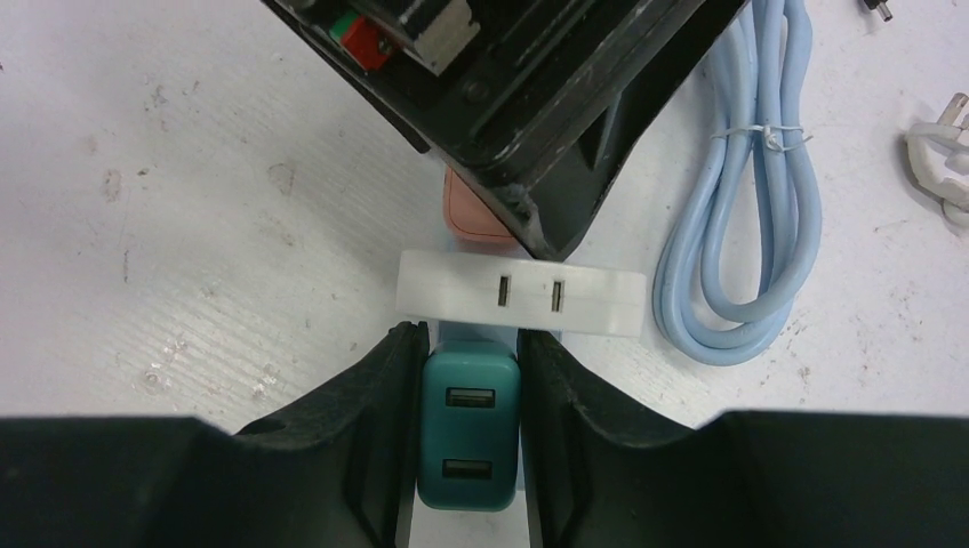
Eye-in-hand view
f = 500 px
**Question:** Tell me the actual length of the white adapter at [465, 288]. Answer in cm.
**Answer:** 5.8

**Question:** If I'm looking through this camera, how far away is the white adapter at [465, 288] (cm)?
**Answer:** 11.5

**Question:** What is the Euclidean distance between the teal plug at [472, 377] and the white adapter at [465, 288] (cm)?
**Answer:** 2.4

